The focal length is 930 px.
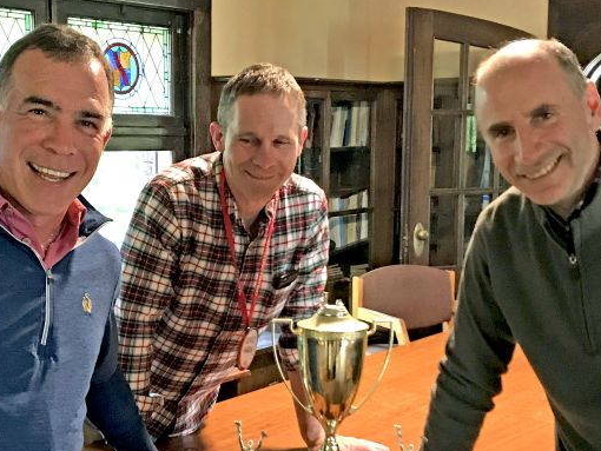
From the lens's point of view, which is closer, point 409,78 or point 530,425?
point 530,425

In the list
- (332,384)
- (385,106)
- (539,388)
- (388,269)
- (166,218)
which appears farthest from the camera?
(385,106)

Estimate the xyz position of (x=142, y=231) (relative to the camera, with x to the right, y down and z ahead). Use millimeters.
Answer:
(-333, 13, 1932)

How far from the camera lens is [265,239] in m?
2.04

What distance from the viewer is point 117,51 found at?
4.19 meters

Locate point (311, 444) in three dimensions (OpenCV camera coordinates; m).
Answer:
(0.02, 0.47, 1.96)

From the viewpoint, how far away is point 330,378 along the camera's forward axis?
1571 millimetres

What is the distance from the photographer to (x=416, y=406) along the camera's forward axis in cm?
236

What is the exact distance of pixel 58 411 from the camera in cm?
128

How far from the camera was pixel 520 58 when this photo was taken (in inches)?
58.7

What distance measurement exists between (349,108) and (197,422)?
3.36 m

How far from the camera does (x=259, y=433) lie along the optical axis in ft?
6.84

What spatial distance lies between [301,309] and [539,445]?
62 centimetres

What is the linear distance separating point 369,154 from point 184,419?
11.5ft

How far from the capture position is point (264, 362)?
14.5 feet

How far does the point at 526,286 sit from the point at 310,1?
383 cm

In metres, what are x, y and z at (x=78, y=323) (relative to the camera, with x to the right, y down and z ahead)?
(-0.33, 0.14, 1.35)

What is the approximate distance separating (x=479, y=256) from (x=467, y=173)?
312cm

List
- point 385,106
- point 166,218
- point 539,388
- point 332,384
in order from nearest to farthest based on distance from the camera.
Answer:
point 332,384 → point 166,218 → point 539,388 → point 385,106

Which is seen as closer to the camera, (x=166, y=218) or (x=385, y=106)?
(x=166, y=218)

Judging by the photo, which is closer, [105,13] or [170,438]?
[170,438]

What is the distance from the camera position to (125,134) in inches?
166

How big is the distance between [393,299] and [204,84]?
1.47 meters
